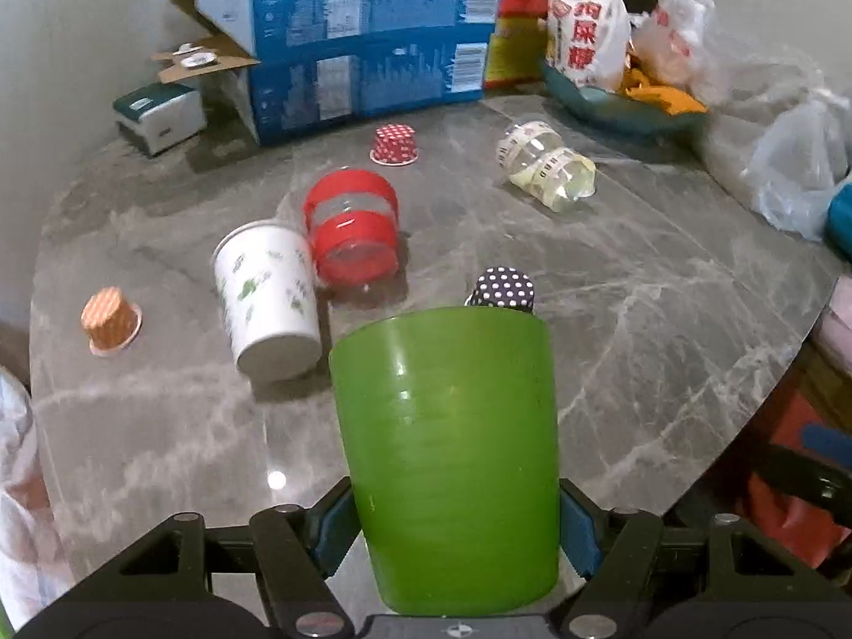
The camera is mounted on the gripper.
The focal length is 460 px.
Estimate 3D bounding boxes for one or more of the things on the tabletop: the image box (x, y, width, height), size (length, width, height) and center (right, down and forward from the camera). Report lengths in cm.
1. white paper cup: [212, 220, 111, 161]; [7.8, 5.9, 6.6]; [-9.4, -0.8, 26.8] cm

